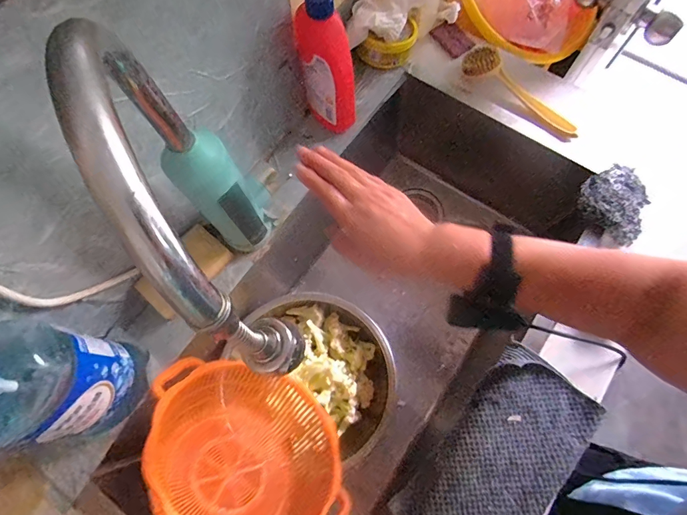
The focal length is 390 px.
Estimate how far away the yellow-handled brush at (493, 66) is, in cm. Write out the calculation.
Edges: (463, 56), (577, 128)
Physical size across the view: about 20.1 cm
Apparent size = sqrt((577 - 463)^2 + (128 - 56)^2) = 135 px
Depth = focal length * physical size / apparent size = 390 * 20.1 / 135 = 58.1 cm
